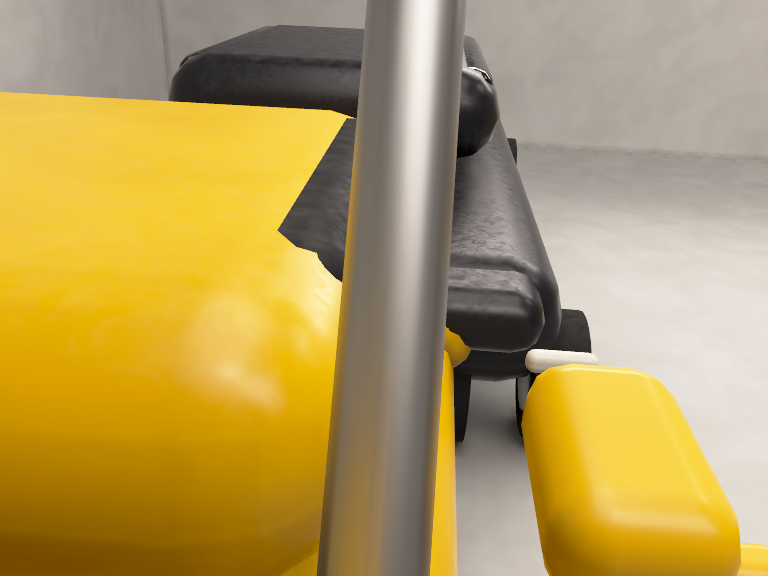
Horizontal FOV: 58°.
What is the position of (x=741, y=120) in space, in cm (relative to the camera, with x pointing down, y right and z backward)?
(-137.2, 292.8, -568.7)

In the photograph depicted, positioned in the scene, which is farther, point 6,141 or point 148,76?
point 148,76

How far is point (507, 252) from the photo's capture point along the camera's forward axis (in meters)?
2.01

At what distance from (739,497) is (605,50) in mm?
4351

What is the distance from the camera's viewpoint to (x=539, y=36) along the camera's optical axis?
553.6 centimetres

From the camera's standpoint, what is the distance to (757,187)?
505.8 centimetres

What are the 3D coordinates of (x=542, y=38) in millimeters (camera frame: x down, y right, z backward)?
(-1991, 1265, -5540)

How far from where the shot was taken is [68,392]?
25.37 inches

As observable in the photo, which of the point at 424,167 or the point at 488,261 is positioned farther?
the point at 488,261

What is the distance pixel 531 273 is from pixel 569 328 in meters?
0.25

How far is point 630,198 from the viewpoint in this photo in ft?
15.41

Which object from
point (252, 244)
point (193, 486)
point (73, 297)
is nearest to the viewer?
point (193, 486)

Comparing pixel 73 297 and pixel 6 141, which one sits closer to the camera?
pixel 73 297

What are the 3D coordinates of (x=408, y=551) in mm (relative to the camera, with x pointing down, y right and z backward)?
(79, 7, -209)

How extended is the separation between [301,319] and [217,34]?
18.299ft

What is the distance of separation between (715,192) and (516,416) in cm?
335.5

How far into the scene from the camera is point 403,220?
222 millimetres

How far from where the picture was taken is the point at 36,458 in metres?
0.64

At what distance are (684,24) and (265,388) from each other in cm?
576.8

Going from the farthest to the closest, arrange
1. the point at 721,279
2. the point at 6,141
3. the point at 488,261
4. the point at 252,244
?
1. the point at 721,279
2. the point at 488,261
3. the point at 6,141
4. the point at 252,244

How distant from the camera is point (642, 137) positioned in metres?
5.81

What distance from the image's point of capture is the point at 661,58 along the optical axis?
5.53 metres

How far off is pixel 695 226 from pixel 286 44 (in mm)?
2736
